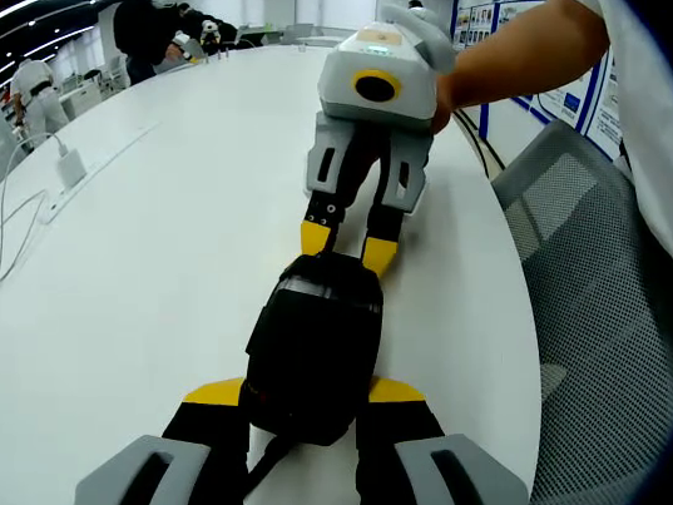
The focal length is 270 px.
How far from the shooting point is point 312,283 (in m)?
0.086

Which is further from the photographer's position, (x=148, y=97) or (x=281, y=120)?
(x=148, y=97)

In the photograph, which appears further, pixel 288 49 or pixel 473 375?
pixel 288 49

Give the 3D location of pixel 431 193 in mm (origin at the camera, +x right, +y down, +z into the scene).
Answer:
(112, -69, 292)

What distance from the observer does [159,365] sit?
13.4 cm

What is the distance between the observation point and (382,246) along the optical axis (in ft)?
0.580

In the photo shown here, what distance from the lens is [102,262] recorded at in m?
0.175

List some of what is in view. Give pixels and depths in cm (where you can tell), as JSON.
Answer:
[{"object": "charger", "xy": [69, 168]}, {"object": "tape measure", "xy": [316, 340], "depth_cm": 7.9}]

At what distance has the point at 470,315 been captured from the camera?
19.1cm

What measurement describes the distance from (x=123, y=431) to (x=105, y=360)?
0.183 ft

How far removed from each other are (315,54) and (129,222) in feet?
4.118

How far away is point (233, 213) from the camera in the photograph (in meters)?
0.233

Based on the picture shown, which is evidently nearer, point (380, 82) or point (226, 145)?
point (380, 82)

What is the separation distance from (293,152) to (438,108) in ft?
0.622

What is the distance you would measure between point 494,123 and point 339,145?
2983 millimetres

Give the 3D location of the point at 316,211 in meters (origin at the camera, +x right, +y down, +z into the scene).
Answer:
(-0.014, -0.028, 0.180)

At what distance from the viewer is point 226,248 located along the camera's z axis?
204 millimetres

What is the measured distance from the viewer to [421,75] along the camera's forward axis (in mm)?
115
